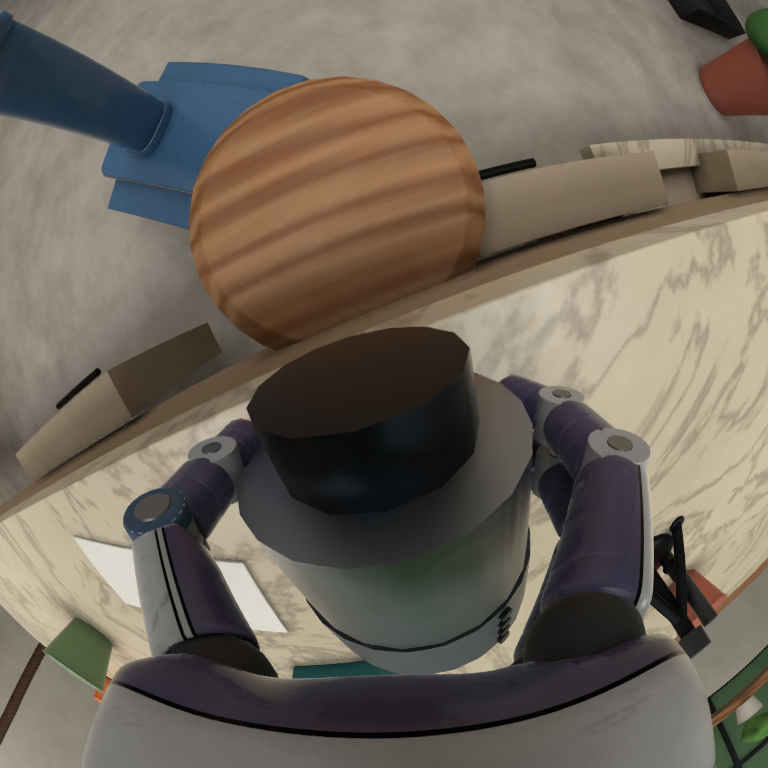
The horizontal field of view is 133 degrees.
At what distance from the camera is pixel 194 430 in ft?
0.68

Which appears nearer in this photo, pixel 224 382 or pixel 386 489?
pixel 386 489

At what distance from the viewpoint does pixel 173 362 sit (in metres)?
0.66

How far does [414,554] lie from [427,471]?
0.066 feet

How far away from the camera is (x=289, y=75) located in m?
0.60

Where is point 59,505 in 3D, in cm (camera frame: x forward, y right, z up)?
(24.3, -39.1, -14.6)

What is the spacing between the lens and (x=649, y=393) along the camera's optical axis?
20.9 cm

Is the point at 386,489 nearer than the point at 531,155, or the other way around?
the point at 386,489

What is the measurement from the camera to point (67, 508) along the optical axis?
24.4 centimetres

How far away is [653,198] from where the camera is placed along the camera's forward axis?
37.1 cm

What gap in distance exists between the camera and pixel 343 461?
0.07 meters

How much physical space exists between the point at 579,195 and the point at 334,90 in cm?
37.2

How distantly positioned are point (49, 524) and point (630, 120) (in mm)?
1989

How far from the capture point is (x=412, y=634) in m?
0.08

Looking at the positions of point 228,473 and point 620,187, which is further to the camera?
point 620,187

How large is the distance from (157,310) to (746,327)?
58.22 inches

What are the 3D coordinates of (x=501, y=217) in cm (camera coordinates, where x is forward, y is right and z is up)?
(39.6, 16.1, 22.8)

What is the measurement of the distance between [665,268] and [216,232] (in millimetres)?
471

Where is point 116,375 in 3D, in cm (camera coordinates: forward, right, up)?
(47.6, -49.6, 1.6)

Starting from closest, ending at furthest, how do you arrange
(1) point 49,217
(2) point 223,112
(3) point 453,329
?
(3) point 453,329 < (2) point 223,112 < (1) point 49,217

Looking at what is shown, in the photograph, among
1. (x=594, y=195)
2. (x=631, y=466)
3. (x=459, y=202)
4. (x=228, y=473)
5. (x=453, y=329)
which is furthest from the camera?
(x=594, y=195)

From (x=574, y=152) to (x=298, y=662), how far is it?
1551 mm

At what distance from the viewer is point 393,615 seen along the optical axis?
75 millimetres
